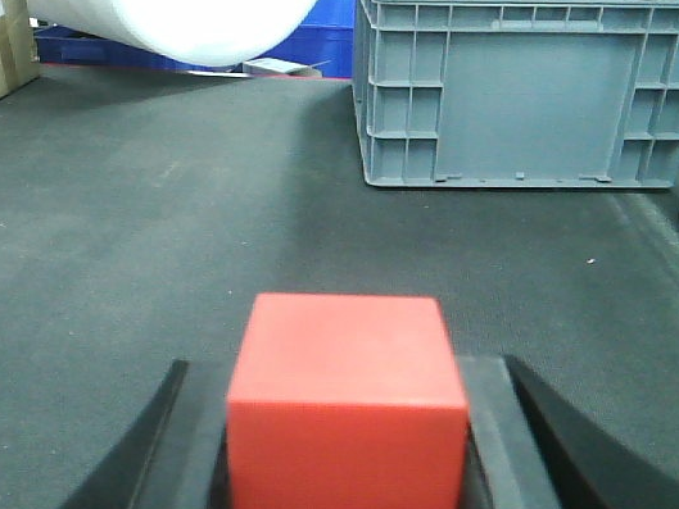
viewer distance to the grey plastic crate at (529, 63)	754 millimeters
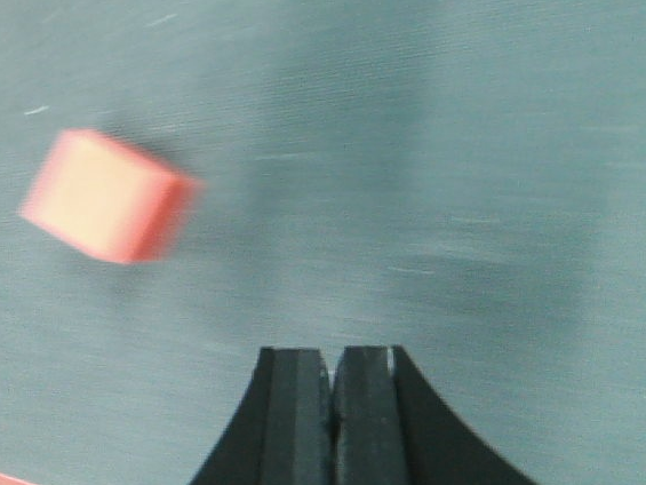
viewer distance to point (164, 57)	226 millimeters
